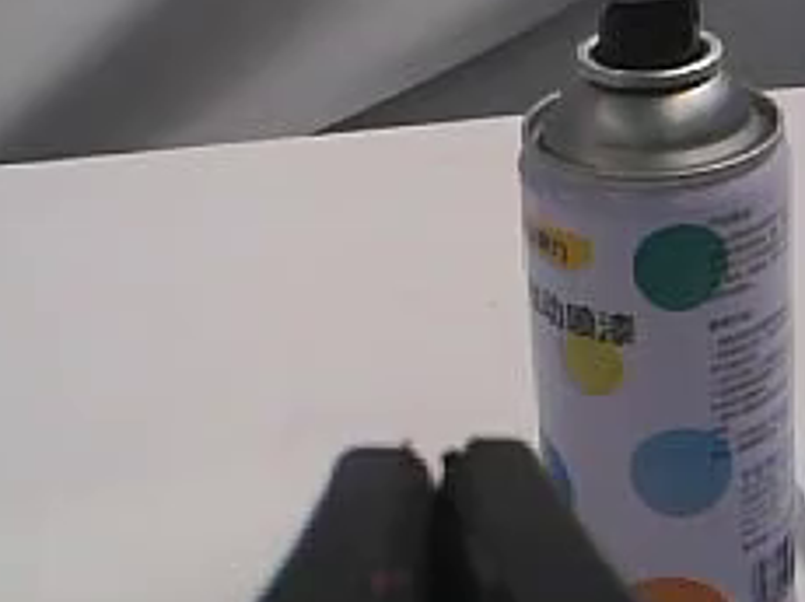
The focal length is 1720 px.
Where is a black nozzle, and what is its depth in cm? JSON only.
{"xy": [649, 26], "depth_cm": 35.8}
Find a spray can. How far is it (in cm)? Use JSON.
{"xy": [656, 169], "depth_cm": 35.2}
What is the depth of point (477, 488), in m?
0.116
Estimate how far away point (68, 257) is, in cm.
63.3
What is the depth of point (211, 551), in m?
0.466
